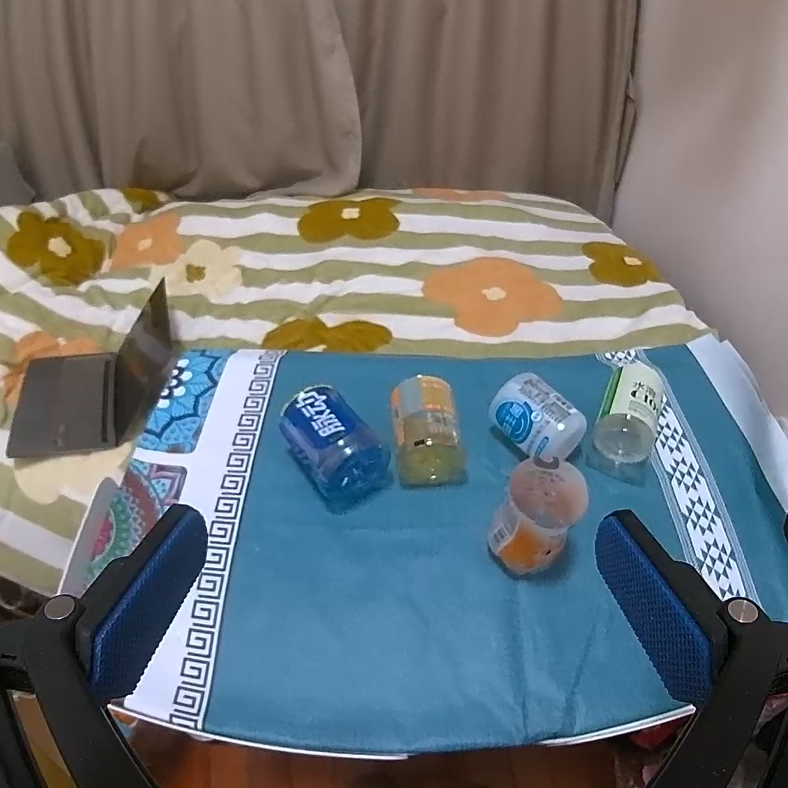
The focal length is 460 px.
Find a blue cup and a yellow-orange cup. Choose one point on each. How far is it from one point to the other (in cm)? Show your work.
Blue cup: at (336, 438), depth ≈ 36.1 cm
Yellow-orange cup: at (428, 431), depth ≈ 37.5 cm
Offset across the image ≈ 7.3 cm
Depth offset = 37.5 - 36.1 = 1.4 cm
Distance = sqrt(offset across the image^2 + depth offset^2) = sqrt(7.3^2 + 1.4^2) = 7.4 cm
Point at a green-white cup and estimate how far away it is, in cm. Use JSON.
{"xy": [627, 419], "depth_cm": 38.7}
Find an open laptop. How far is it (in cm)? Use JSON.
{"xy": [96, 399], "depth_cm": 72.0}
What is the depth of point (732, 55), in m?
0.73
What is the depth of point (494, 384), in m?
0.50
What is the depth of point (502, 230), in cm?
115.8
